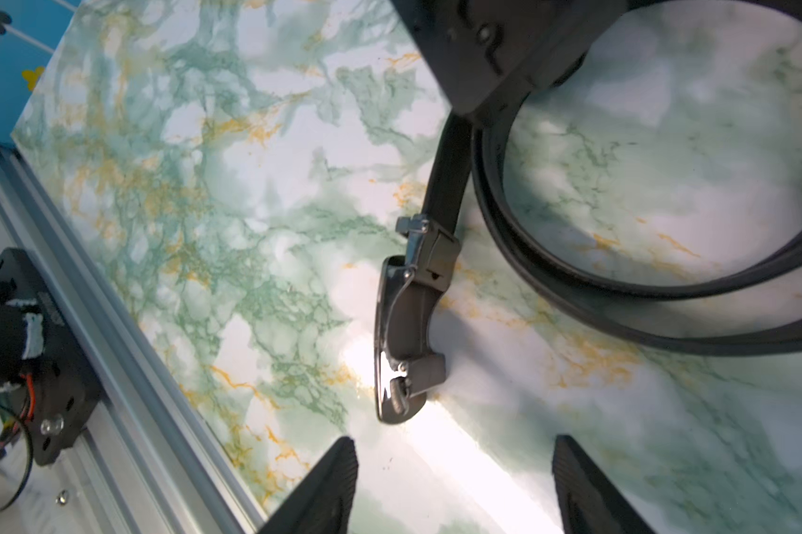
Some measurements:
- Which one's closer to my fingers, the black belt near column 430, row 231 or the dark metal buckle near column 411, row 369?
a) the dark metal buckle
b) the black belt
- a
